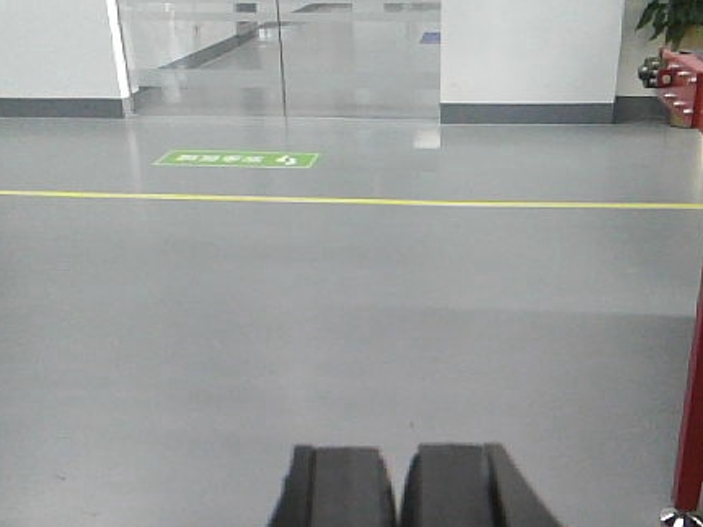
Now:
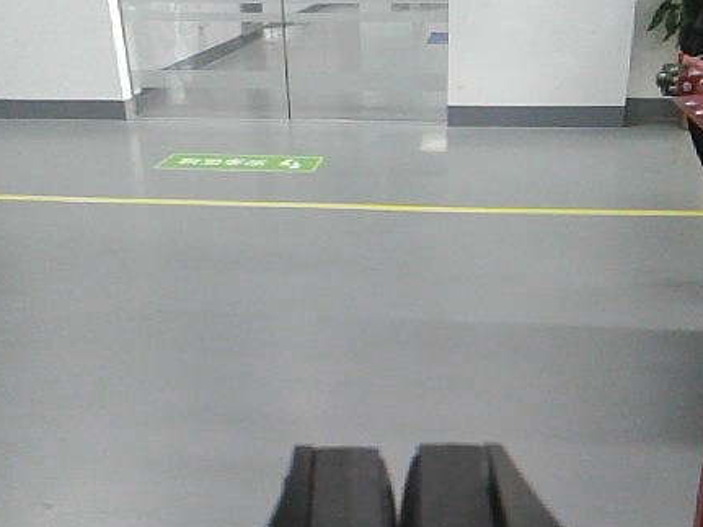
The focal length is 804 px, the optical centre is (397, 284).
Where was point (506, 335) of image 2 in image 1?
[497, 320]
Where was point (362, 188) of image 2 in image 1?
[357, 183]
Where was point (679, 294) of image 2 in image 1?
[663, 282]
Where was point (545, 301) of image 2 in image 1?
[535, 288]
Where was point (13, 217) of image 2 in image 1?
[16, 212]
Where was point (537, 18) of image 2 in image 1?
[527, 18]
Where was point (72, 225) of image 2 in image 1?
[74, 220]
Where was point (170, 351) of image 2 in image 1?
[172, 337]
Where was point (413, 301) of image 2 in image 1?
[407, 289]
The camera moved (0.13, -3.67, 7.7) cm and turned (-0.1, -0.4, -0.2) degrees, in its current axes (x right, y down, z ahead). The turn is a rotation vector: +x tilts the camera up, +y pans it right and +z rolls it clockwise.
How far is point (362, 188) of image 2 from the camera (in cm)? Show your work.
In image 1: (357, 183)
Lens distortion: small
Without the rotation = (357, 183) rotated by (0.1, 0.4, 0.2) degrees = (363, 181)
Parallax in y = 181 - 188 = -7 px, too small to triangulate
Depth ≈ 329.2 cm
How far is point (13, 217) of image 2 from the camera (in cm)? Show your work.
In image 1: (16, 212)
Lens distortion: small
Without the rotation = (16, 212) rotated by (0.1, 0.4, 0.2) degrees = (23, 210)
Parallax in x = 23 - 13 = 10 px
Pixels from centre = 23 - 397 = -374 px
Depth = (focal length × move right - pixels from centre × move ahead) / parallax = (804 × 0.13 - (-374) × 7.7) / 10 = (104.52 - (-2879.8)) / 10 = 2984.32 / 10 = 298.4 cm
